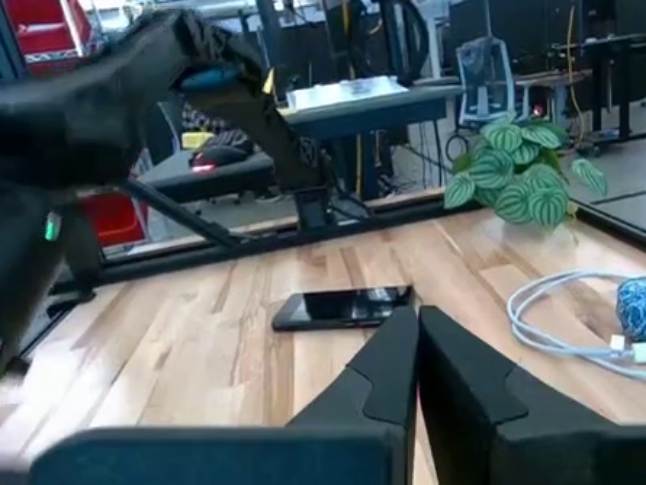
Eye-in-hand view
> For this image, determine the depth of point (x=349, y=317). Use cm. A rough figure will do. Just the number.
50
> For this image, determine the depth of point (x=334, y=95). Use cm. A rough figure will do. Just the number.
132
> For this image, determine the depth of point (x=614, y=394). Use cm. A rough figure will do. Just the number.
31
